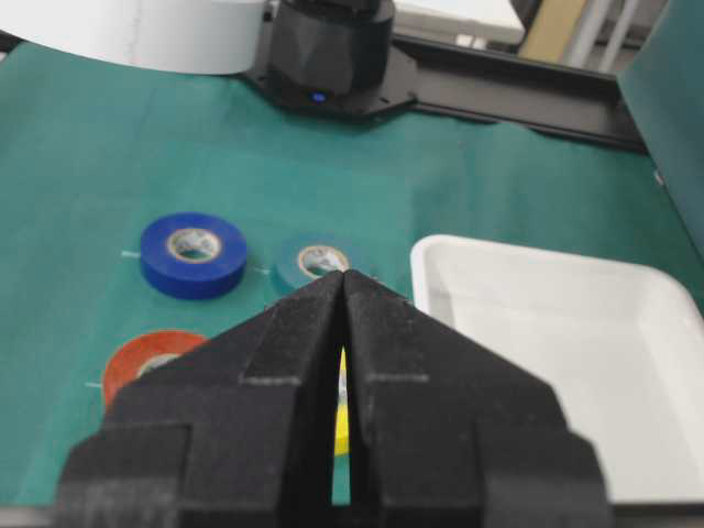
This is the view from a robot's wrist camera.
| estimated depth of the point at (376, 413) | 7.7 centimeters. |
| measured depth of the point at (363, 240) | 58.6 centimeters. |
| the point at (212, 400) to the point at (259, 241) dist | 48.9 centimeters. |
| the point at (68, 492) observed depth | 6.6 centimeters. |
